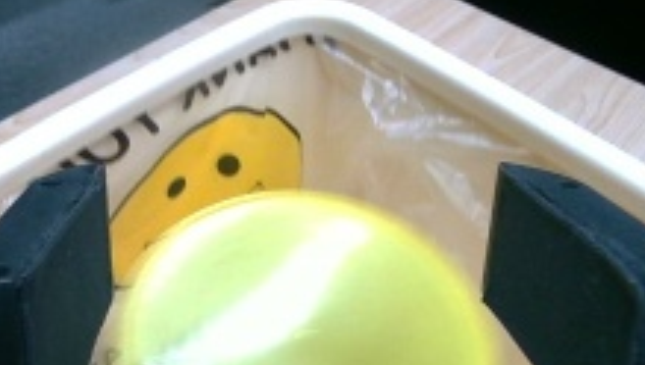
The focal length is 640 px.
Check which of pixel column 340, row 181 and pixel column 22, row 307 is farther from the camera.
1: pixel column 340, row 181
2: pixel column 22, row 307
1

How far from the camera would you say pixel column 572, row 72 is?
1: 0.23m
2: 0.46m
2

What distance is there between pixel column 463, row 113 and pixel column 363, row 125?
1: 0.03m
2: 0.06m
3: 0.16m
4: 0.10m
1

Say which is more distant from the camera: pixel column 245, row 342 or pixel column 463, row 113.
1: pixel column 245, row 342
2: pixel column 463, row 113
2

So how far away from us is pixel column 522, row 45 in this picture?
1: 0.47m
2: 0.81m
1

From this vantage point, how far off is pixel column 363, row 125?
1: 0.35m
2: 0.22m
2

